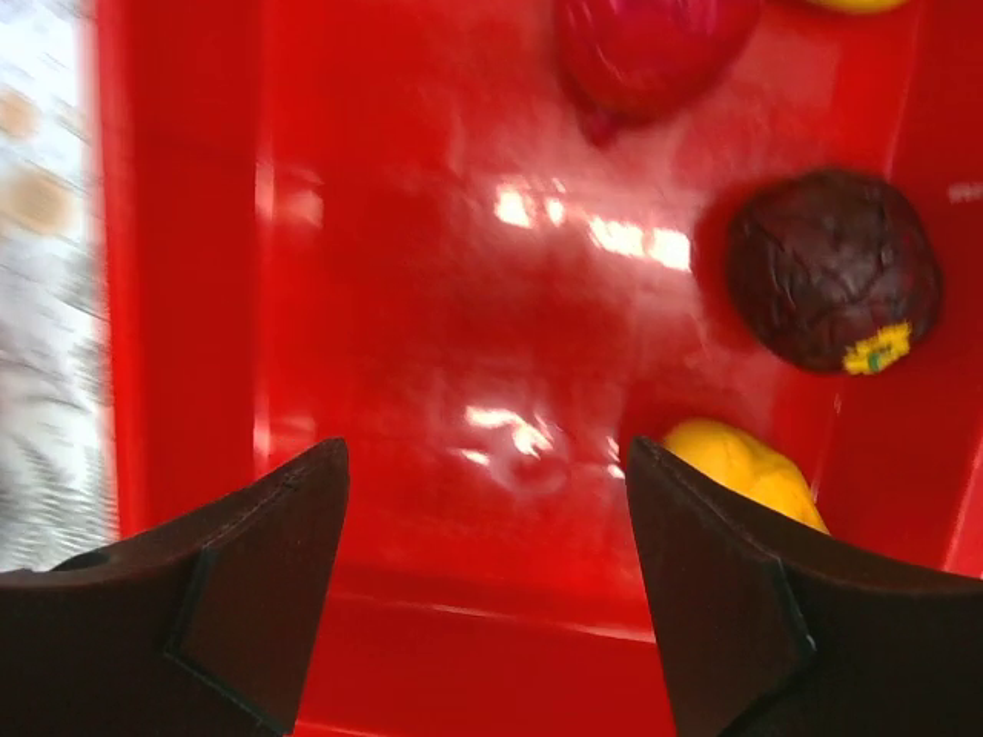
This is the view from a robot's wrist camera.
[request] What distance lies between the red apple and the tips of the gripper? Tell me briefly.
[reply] Roughly 5.1 in.
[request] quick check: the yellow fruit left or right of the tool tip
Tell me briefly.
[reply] I'm going with right.
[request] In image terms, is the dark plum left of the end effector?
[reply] No
